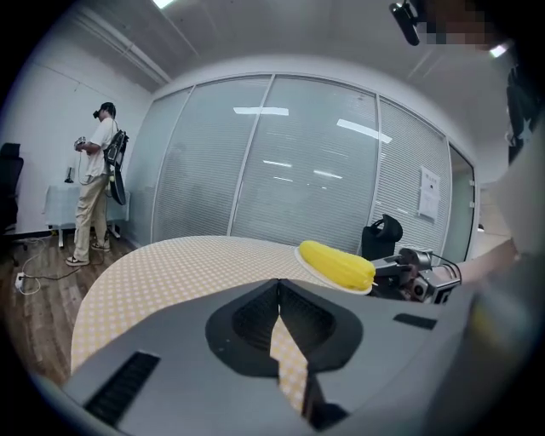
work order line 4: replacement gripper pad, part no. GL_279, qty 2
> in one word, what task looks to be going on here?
grasping
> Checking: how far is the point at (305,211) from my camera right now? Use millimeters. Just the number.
946
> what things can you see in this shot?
a round table with a checked cloth, a yellow object on a plate, a dark gripper, a black chair, glass partitions with blinds, and a couple of people.
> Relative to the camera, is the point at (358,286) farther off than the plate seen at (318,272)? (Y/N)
N
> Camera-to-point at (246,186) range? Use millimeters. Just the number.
1008
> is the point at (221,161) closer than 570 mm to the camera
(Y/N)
N
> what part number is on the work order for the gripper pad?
it's GL_279
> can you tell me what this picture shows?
a fisheye view over a gripper in an office-like room, with a yellow object on a checked tablecloth and a person in a white t-shirt standing off to the left.
